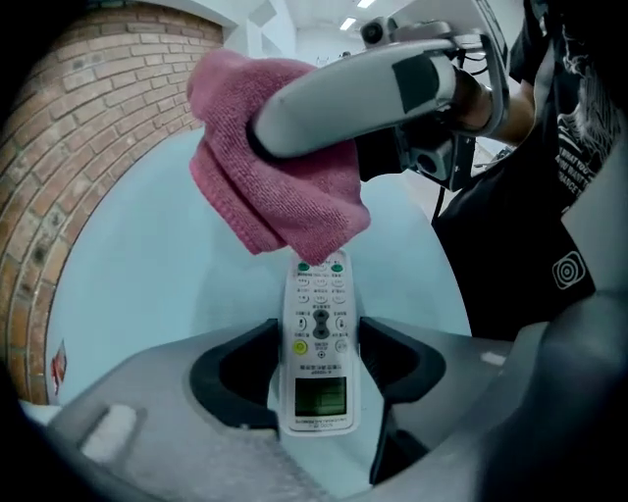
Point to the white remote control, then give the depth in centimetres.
(320, 353), 6.1 centimeters

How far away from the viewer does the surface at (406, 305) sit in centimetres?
Approximately 11.1 centimeters

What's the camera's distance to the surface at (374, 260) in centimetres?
Approximately 13.2 centimeters

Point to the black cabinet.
Can't see any black cabinet

